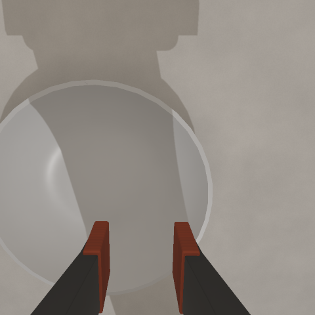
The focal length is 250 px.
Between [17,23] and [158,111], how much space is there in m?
0.119

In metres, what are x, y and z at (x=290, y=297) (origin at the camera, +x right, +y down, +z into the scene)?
(0.126, 0.133, 0.244)

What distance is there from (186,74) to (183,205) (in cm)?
9.9

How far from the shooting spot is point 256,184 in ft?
0.698

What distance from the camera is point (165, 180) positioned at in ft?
0.650

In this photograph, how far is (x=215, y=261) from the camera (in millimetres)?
229

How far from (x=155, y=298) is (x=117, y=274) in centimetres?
6.2

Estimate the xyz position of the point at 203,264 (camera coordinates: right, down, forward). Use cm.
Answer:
(1.5, 3.5, 8.2)

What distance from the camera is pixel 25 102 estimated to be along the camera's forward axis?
0.492 feet

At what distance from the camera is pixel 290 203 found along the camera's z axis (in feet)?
0.720

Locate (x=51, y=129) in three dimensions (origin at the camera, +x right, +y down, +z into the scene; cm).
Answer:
(-7.8, -2.0, 17.7)

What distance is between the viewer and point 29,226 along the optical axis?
188 mm

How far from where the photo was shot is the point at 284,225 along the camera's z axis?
0.224 meters

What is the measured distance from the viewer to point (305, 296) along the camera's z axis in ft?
0.804

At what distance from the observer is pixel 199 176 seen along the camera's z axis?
0.176 m

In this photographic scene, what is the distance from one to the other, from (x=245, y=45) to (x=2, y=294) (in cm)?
29.9
